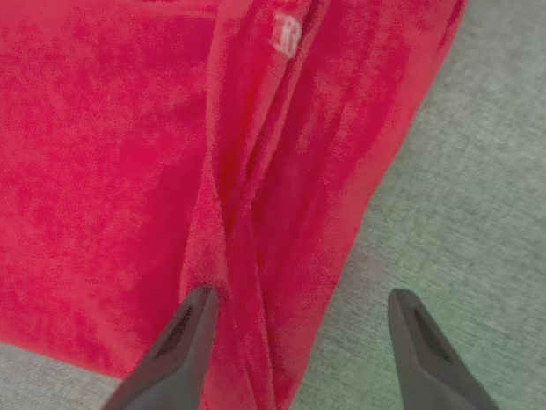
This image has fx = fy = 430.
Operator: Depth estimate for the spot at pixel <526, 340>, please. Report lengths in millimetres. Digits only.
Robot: 112
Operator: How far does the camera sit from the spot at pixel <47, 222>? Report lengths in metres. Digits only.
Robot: 0.117
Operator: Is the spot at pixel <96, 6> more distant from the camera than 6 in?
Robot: nope
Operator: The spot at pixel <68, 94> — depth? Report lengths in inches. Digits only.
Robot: 4.5
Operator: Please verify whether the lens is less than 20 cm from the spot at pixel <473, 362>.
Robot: yep
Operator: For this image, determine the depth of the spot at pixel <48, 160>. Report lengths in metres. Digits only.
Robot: 0.116
